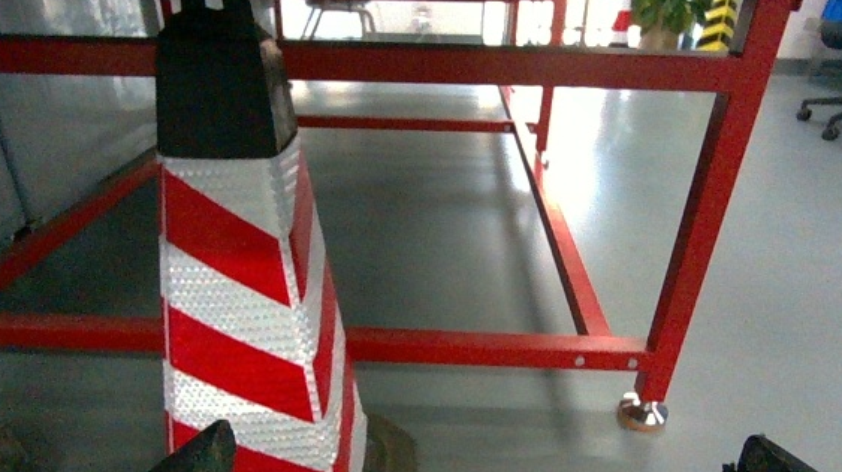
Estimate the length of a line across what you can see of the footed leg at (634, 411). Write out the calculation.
Physical size ≈ 7.4 cm
Endpoints: (618, 404), (664, 425)
Size in pixels = √((664 - 618)² + (425 - 404)²) = 51 px
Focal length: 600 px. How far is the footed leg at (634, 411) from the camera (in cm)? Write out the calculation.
Distance from the camera = focal length × physical size / size in pixels = 600 × 7.4 / 51 = 87.1 cm
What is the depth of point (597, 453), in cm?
88.5
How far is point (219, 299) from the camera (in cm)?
53.6
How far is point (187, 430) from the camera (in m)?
0.595
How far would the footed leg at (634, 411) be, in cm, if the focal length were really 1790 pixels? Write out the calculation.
Distance from the camera = focal length × physical size / size in pixels = 1790 × 7.4 / 51 = 259.7 cm
